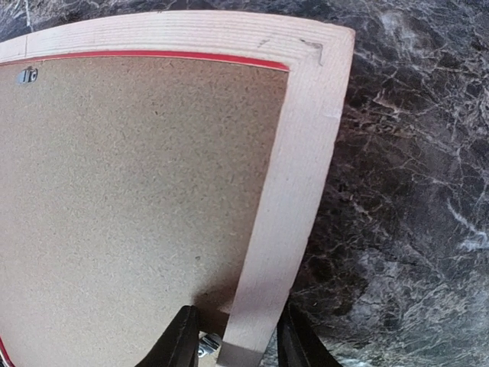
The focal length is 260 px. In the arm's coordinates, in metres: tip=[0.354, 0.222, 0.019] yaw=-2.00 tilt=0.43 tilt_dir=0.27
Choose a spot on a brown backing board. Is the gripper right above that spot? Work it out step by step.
Brown backing board: at (134, 158)
Spot straight below the gripper: (238, 316)
Gap right in the image ≈ -0.040 m
Gap up in the image ≈ 0.061 m
Image right, in the arm's axes = (cos(yaw), sin(yaw)) = (cos(-2.00), sin(-2.00)) = (-0.416, -0.909)
Image up, in the arm's axes = (-sin(yaw), cos(yaw)) = (0.909, -0.416)
Move = gap right × image right + gap up × image up = -0.040 × (-0.416, -0.909) + 0.061 × (0.909, -0.416) = (0.072, 0.011) m
New position = tip + move = (0.354, 0.222) + (0.072, 0.011) = (0.426, 0.233) m
Length of the move = √(0.072² + 0.011²) = 0.073 m
Lined up (within 0.02 m)? 0.073 ≥ 0.02, so no
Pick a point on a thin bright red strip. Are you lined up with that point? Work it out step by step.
Thin bright red strip: at (231, 59)
Spot straight below the gripper: (238, 316)
Gap right in the image ≈ 0.001 m
Gap up in the image ≈ 0.091 m
Image right, in the arm's axes = (cos(yaw), sin(yaw)) = (cos(-2.00), sin(-2.00)) = (-0.416, -0.909)
Image up, in the arm's axes = (-sin(yaw), cos(yaw)) = (0.909, -0.416)
Move = gap right × image right + gap up × image up = 0.001 × (-0.416, -0.909) + 0.091 × (0.909, -0.416) = (0.082, -0.039) m
New position = tip + move = (0.354, 0.222) + (0.082, -0.039) = (0.436, 0.183) m
Length of the move = √(0.082² + (-0.039)²) = 0.091 m
Lined up (within 0.02 m)? 0.091 ≥ 0.02, so no
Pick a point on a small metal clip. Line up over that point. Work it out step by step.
Small metal clip: at (27, 76)
Spot straight below the gripper: (238, 316)
Gap right in the image ≈ -0.125 m
Gap up in the image ≈ 0.113 m
Image right, in the arm's axes = (cos(yaw), sin(yaw)) = (cos(-2.00), sin(-2.00)) = (-0.416, -0.909)
Image up, in the arm's axes = (-sin(yaw), cos(yaw)) = (0.909, -0.416)
Move = gap right × image right + gap up × image up = -0.125 × (-0.416, -0.909) + 0.113 × (0.909, -0.416) = (0.155, 0.067) m
New position = tip + move = (0.354, 0.222) + (0.155, 0.067) = (0.509, 0.289) m
Length of the move = √(0.155² + 0.067²) = 0.169 m
Lined up before the move (within 0.02 m)? 0.169 ≥ 0.02, so no
